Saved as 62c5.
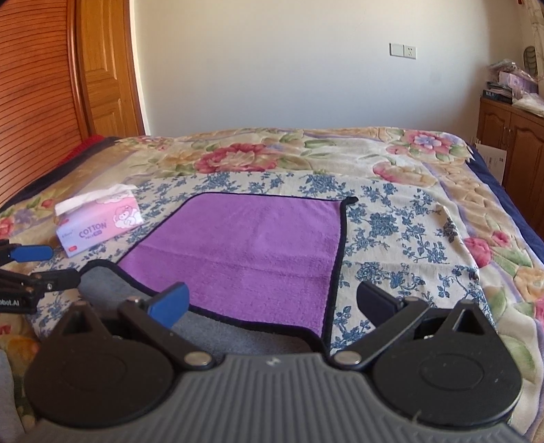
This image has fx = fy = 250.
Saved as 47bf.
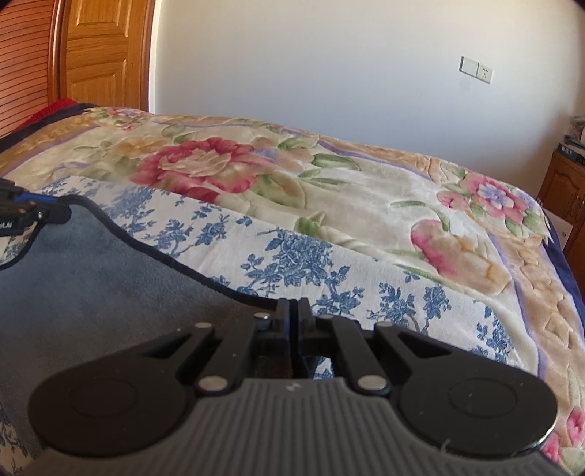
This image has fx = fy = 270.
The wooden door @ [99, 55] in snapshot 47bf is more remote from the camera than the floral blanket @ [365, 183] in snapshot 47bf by 47.3 cm.
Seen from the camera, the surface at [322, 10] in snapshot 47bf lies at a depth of 95.8 cm.
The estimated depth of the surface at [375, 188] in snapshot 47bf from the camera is 45.0 cm.
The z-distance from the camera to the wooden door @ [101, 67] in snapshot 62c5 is 120.7 cm.
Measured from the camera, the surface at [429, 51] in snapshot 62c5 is 106.1 cm away.
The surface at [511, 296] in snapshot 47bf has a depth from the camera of 25.3 cm.
